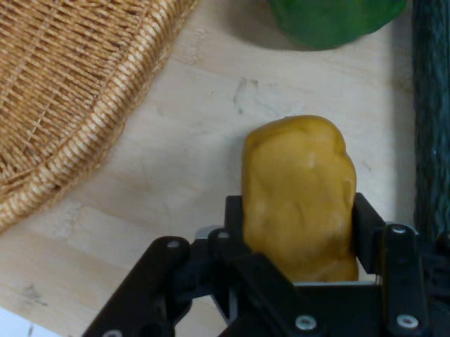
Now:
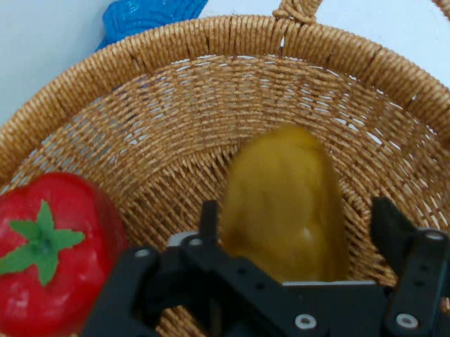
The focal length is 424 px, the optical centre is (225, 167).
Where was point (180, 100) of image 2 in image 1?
out of view
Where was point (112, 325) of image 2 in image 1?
on the gripper
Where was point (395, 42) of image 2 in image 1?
out of view
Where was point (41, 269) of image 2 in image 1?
out of view
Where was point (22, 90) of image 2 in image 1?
out of view
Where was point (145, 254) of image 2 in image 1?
on the gripper
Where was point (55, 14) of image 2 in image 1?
out of view
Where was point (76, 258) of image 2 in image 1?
out of view
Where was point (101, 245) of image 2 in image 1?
out of view
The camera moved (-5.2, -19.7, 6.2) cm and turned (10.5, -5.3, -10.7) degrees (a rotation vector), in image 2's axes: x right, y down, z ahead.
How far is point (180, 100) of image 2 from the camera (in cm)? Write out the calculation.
Same point in image 1: out of view, so can't triangulate
Depth ≈ 29.4 cm
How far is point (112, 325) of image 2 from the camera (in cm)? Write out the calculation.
Same point in image 1: it moves with the camera, so can't triangulate
Depth ≈ 10.1 cm
